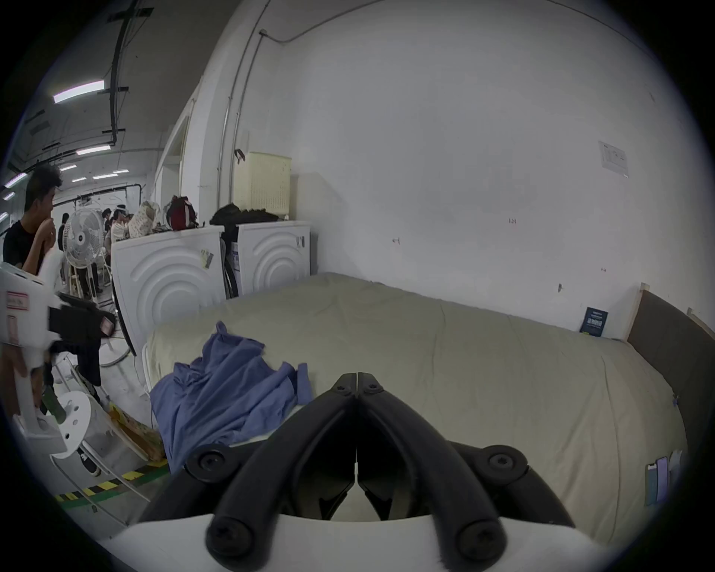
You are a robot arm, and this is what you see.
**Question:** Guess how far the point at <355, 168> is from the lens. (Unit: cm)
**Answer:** Approx. 126.4 cm

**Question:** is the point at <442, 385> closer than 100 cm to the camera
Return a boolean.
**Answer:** True

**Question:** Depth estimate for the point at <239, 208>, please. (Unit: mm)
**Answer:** Approx. 1250 mm

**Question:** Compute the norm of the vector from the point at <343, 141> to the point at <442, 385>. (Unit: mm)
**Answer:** Approx. 1523 mm

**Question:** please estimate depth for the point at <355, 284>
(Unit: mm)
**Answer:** Approx. 1169 mm

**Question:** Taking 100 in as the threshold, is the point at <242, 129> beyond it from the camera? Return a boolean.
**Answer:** False

